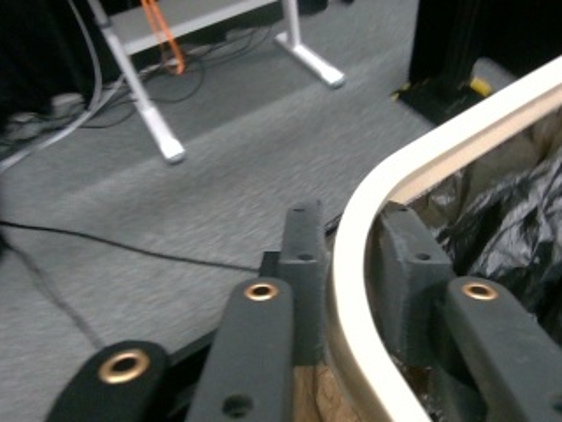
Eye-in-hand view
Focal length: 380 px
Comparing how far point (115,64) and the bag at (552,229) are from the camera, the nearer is the bag at (552,229).
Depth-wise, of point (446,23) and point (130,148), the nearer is point (446,23).
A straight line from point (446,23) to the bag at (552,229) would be 4.6 feet long.
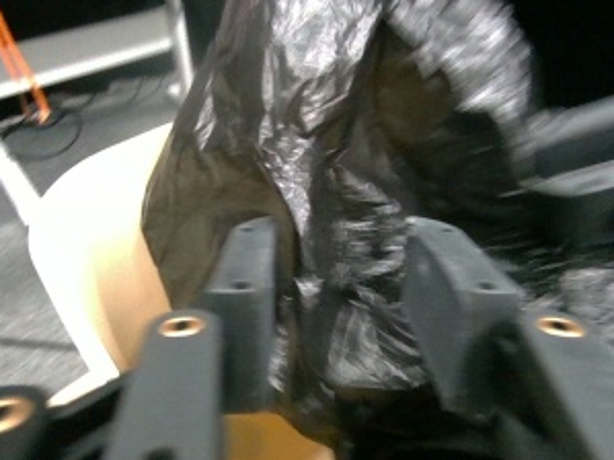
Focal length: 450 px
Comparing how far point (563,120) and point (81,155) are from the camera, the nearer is point (563,120).
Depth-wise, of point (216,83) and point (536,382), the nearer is point (536,382).
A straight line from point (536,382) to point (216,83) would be 0.4 feet long.
